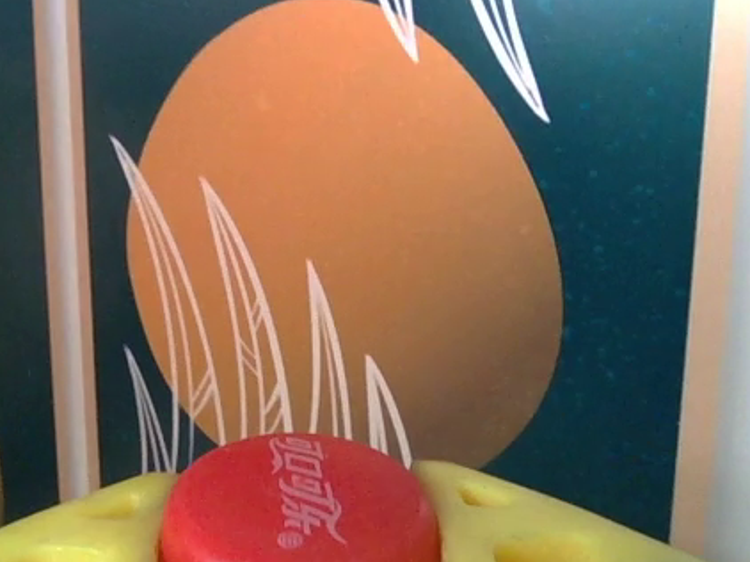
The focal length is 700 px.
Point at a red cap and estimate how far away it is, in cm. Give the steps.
Pixel: (299, 543)
Edge pixels: (160, 551), (439, 551)
Apparent size = 439 − 160 = 279 px
Physical size ≈ 2.8 cm
Distance from the camera = focal length × physical size ÷ apparent size = 700 × 2.8 ÷ 279 = 7.0 cm
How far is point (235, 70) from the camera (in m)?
0.331
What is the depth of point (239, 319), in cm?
34.9
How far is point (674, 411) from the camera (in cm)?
23.7
